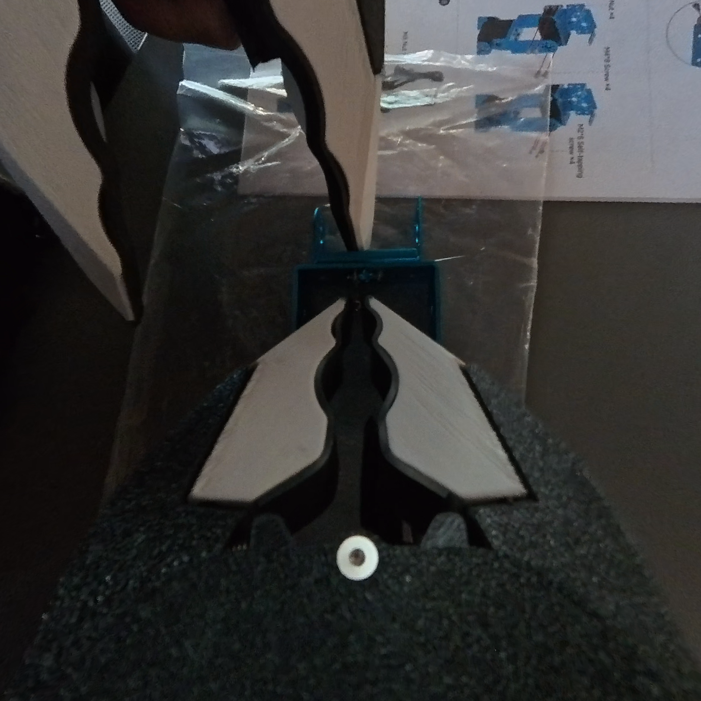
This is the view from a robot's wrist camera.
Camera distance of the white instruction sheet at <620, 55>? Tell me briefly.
The camera is 0.149 m from the white instruction sheet at <620, 55>.
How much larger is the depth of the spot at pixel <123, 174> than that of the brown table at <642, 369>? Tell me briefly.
It's 0.034 m farther away.
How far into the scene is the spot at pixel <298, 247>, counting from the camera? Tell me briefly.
Looks like 0.161 m.
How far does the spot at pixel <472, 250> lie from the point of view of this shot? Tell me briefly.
0.152 m.
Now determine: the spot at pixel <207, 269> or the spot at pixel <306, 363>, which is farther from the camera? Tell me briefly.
The spot at pixel <207, 269> is deeper.
